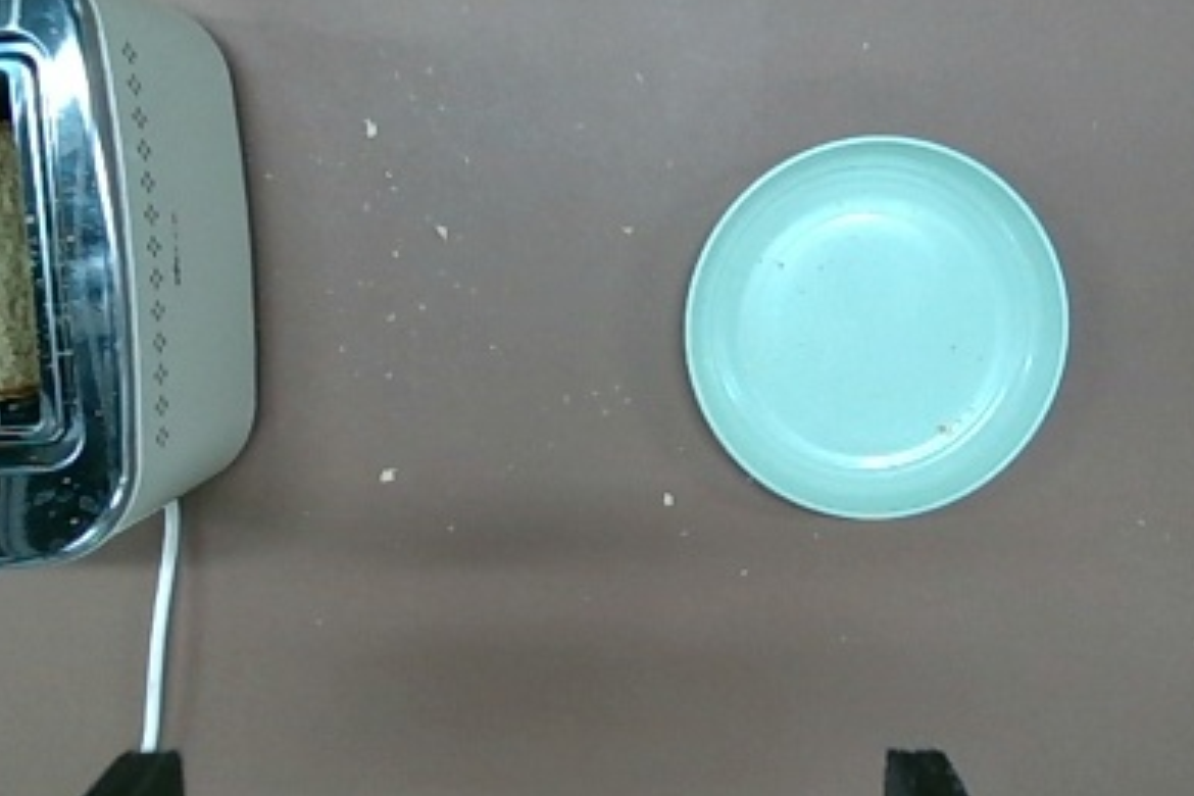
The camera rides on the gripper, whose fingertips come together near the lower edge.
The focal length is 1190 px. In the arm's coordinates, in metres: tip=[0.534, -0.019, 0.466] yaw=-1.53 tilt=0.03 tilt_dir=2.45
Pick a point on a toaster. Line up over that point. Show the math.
Toaster: at (182, 252)
Where the gripper would land: (610, 346)
Offset right in the picture ≈ -0.184 m
Offset up in the picture ≈ 0.060 m
Picture right, in the arm's axes = (cos(yaw), sin(yaw)) = (cos(-1.53), sin(-1.53)) = (0.041, -0.999)
Picture up, in the arm's axes = (-sin(yaw), cos(yaw)) = (0.999, 0.041)
Move = offset right × picture right + offset up × picture up = -0.184 × (0.041, -0.999) + 0.060 × (0.999, 0.041) = (0.052, 0.186) m
Goal = tip + move = (0.534, -0.019) + (0.052, 0.186) = (0.586, 0.167) m
Length of the move = √(0.052² + 0.186²) = 0.193 m
Lined up already (within 0.02 m)? 0.193 ≥ 0.02, so no
